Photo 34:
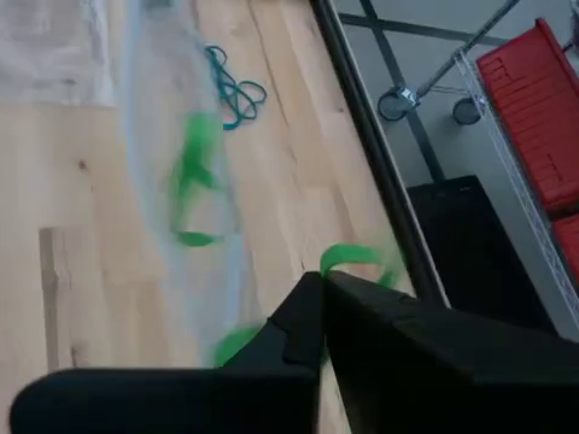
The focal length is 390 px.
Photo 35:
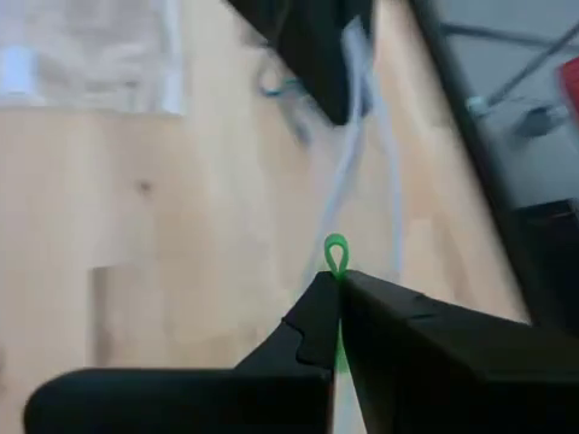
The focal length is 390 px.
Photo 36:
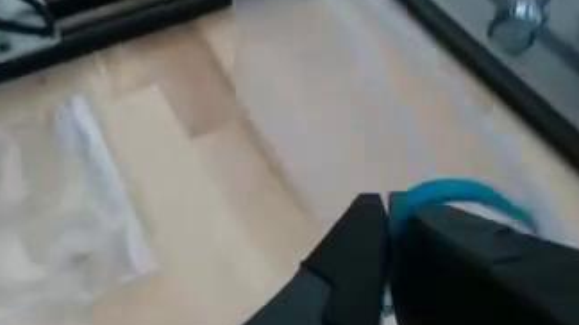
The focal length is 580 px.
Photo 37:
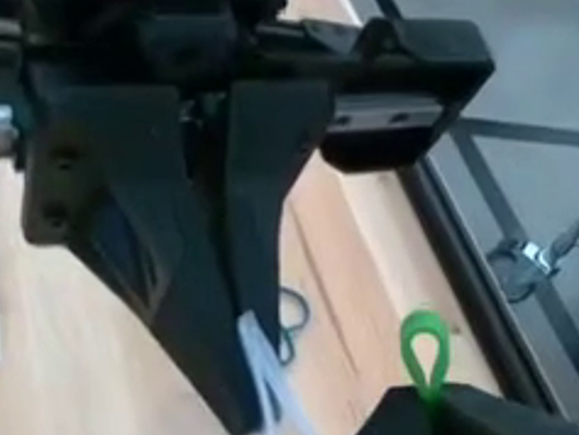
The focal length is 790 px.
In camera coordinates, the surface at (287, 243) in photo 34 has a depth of 40.5 cm.
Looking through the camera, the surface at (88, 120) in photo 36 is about 43.7 cm away.
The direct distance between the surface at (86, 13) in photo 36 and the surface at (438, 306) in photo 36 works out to 48.0 cm.
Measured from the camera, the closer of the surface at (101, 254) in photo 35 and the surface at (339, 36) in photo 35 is the surface at (339, 36) in photo 35.
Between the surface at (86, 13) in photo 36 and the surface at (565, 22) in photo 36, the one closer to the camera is the surface at (86, 13) in photo 36.
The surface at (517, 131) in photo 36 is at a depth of 43.4 cm.
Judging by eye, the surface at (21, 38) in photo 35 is 31.1 cm from the camera.
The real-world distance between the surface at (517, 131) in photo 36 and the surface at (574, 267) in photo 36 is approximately 40.0 cm.
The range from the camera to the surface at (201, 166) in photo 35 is 31.5 cm.
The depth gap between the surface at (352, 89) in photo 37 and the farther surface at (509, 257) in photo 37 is 136.7 cm.
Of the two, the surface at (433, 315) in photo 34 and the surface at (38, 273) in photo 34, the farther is the surface at (38, 273) in photo 34.
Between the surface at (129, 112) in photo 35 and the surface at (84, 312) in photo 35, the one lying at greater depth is the surface at (129, 112) in photo 35.
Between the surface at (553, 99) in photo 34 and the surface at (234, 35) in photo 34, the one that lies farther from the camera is the surface at (553, 99) in photo 34.
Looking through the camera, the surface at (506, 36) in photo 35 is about 187.4 cm away.
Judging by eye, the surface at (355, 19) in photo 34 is 182.2 cm from the camera.
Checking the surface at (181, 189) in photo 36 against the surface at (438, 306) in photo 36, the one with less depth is the surface at (438, 306) in photo 36.
